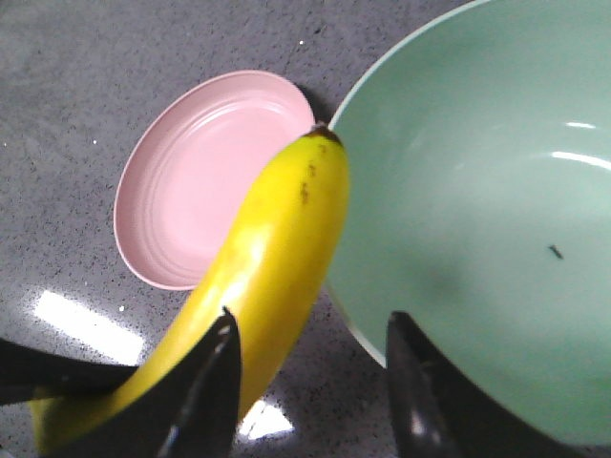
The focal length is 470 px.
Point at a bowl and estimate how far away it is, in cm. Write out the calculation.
Pixel: (194, 164)
Endpoints: (129, 266), (268, 73)
Span in the image = √((268 - 129)² + (266 - 73)²) = 238 px
Actual span ≈ 19.4 cm
Depth = focal length × actual span / span in the image = 470 × 19.4 / 238 = 38.3 cm
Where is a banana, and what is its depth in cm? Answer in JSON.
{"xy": [268, 269], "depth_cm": 15.9}
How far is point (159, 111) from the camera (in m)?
0.490
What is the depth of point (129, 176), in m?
0.425
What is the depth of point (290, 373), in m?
0.305
